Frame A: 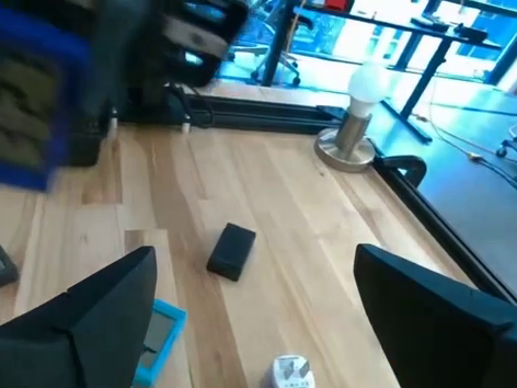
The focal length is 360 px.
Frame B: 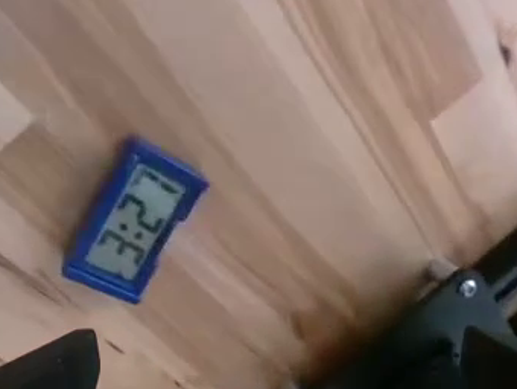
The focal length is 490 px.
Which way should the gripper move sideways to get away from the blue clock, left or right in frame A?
right
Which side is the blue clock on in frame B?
left
